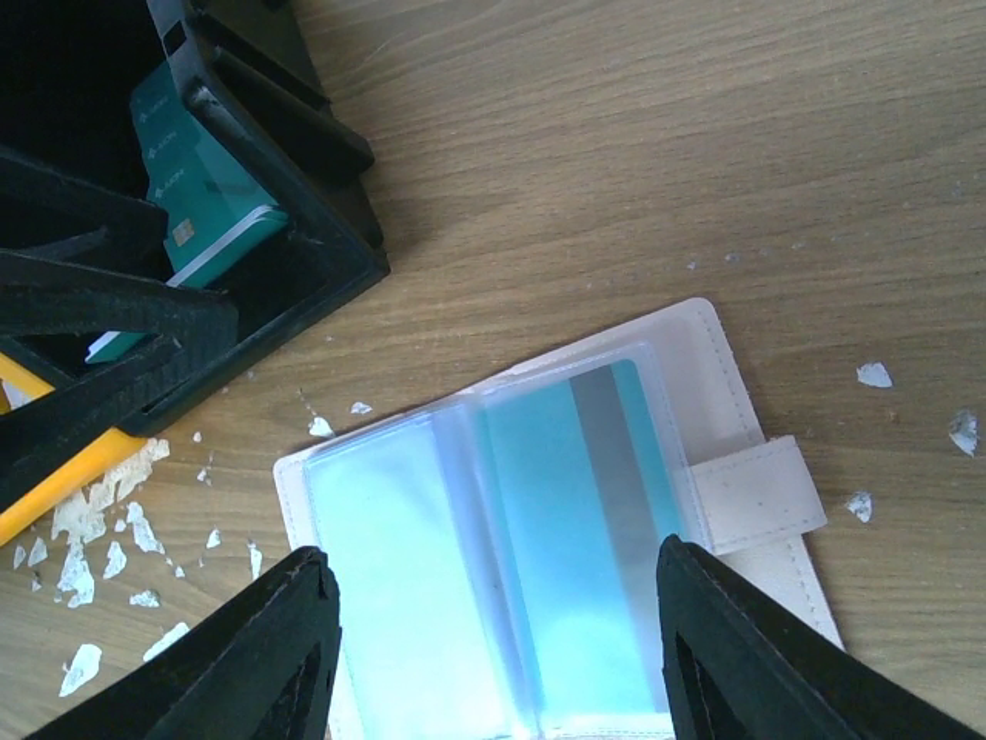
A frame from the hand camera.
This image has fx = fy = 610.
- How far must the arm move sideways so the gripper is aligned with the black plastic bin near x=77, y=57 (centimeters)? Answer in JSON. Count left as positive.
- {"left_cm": 17.9}
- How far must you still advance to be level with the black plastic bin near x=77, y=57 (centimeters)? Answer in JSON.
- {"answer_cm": 21.7}
